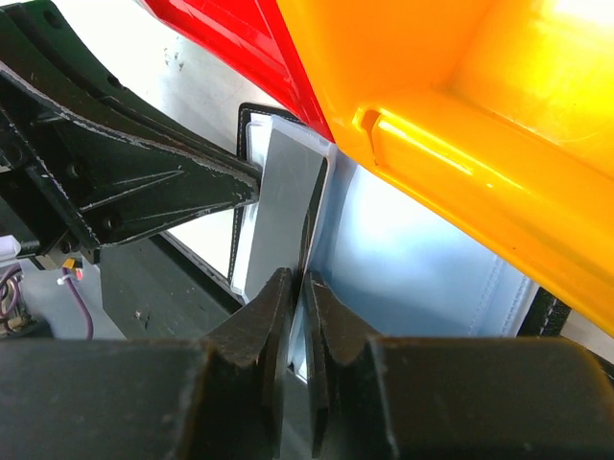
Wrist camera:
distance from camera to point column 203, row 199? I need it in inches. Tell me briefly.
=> The camera sees point column 203, row 199 at a depth of 7.2 in.
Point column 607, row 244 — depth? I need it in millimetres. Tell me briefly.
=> Point column 607, row 244 has a depth from the camera of 66 mm.
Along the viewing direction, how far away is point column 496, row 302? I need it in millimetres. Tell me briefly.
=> In camera coordinates, point column 496, row 302 has a depth of 119 mm.
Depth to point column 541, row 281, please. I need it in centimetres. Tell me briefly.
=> From the lens, point column 541, row 281 is about 8.5 cm away.
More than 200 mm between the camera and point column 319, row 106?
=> No.
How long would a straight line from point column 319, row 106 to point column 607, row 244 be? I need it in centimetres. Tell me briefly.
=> distance from point column 319, row 106 to point column 607, row 244 is roughly 7.0 cm
